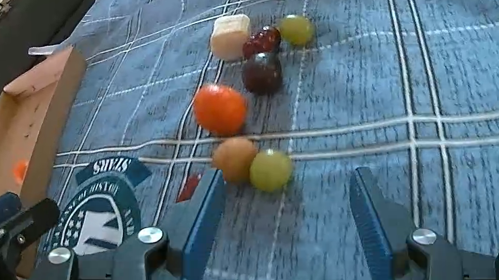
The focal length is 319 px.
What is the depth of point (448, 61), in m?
0.171
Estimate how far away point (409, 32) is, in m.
0.196
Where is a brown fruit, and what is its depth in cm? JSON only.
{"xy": [235, 159], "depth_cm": 16.6}
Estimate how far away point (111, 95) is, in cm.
29.7
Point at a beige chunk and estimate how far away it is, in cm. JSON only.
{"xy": [230, 35], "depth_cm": 23.4}
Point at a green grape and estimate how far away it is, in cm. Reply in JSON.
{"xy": [271, 169], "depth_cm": 15.7}
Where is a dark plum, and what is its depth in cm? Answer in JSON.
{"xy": [262, 74], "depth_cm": 20.0}
